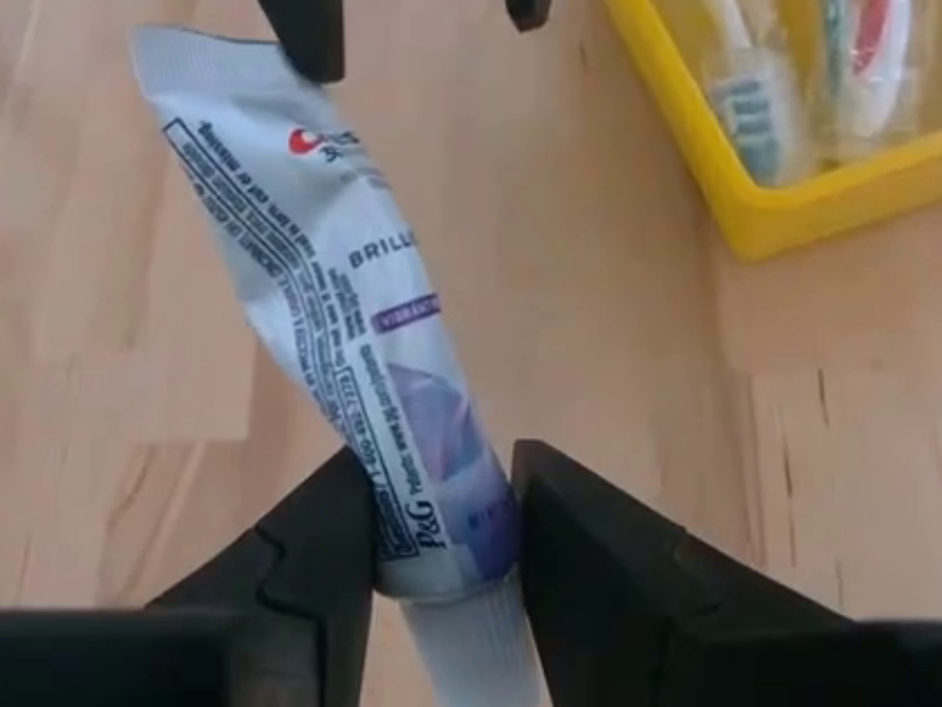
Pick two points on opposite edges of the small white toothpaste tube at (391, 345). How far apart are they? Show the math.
Physical span: about 2.0 cm
Opposite edges: (304, 386), (442, 322)
Apparent span = sqrt((442 - 304)^2 + (386 - 322)^2) = 152 px
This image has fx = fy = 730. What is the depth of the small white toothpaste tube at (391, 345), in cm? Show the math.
Distance from the camera = focal length * physical span / apparent span = 730 * 2.0 / 152 = 9.6 cm
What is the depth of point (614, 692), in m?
0.070
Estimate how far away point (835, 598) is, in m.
0.166
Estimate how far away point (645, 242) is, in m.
0.210
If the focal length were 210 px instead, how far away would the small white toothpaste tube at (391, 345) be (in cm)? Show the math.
Distance from the camera = focal length * physical span / apparent span = 210 * 2.0 / 152 = 2.8 cm
